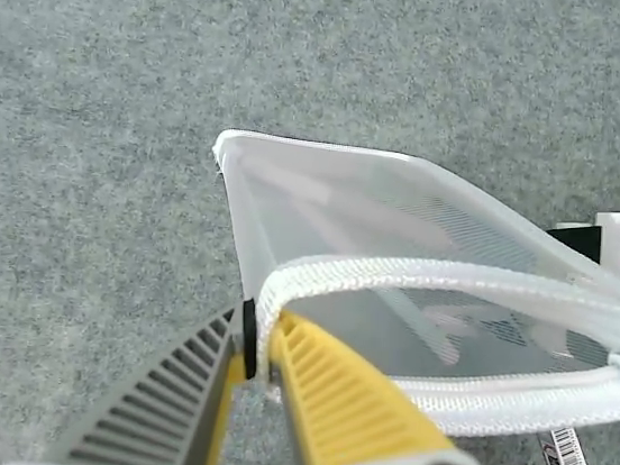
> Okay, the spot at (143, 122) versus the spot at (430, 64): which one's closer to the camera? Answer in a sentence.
Weighing the spot at (143, 122) against the spot at (430, 64) for camera distance, the nearer is the spot at (143, 122).
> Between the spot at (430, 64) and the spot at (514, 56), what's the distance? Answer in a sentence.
distance from the spot at (430, 64) to the spot at (514, 56) is roughly 6.3 cm
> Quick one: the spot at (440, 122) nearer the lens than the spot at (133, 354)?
no
